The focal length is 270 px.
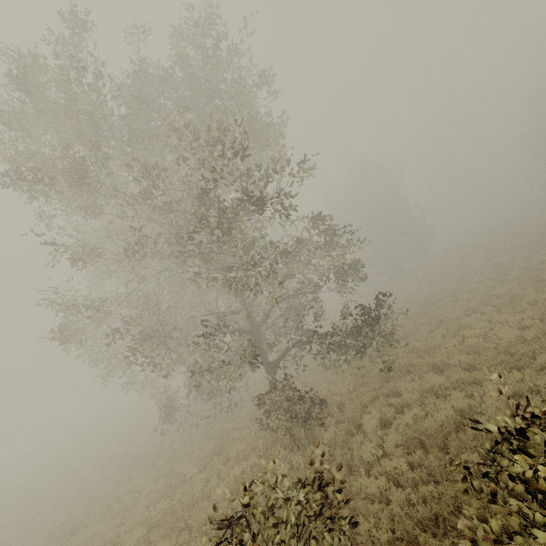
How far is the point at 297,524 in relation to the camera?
3.91m

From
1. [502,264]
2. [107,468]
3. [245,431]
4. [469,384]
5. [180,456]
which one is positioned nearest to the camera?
[469,384]

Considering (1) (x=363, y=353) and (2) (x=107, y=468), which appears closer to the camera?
(1) (x=363, y=353)

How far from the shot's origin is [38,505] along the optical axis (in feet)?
53.6

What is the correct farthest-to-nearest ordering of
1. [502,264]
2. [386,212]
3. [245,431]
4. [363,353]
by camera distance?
[386,212], [502,264], [245,431], [363,353]

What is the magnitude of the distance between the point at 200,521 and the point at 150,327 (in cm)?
619

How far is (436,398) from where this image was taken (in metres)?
8.56

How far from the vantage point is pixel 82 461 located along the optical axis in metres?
22.4

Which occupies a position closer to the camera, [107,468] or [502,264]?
[107,468]

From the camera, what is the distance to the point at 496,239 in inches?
1251

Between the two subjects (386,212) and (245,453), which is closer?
(245,453)

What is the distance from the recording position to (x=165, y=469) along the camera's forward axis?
12492mm

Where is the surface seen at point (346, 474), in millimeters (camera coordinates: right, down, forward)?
(2033, 5557, 7520)

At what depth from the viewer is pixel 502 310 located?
12703mm

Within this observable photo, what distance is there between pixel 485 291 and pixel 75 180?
19.8 metres

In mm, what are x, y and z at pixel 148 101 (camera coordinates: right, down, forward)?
(-4966, -6877, 10922)

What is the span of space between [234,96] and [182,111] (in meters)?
2.44

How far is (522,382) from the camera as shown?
7.47m

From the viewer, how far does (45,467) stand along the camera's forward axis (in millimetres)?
26938

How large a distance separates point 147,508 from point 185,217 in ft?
35.2

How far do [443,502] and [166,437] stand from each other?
16997 mm
